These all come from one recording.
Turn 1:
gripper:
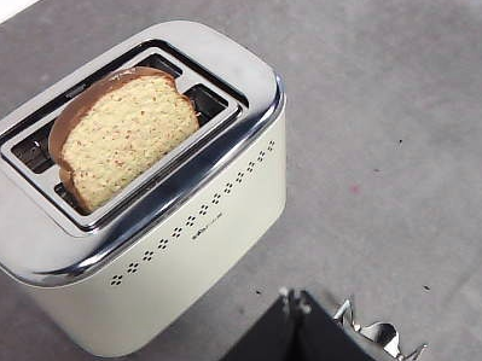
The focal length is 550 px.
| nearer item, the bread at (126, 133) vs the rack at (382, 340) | bread |
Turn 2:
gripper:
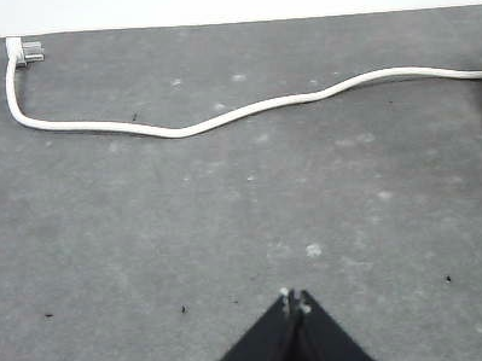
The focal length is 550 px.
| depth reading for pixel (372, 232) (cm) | 34 |
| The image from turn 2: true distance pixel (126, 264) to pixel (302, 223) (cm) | 11 |
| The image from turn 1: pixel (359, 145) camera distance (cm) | 63 |
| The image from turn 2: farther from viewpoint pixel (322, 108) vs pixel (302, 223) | pixel (322, 108) |
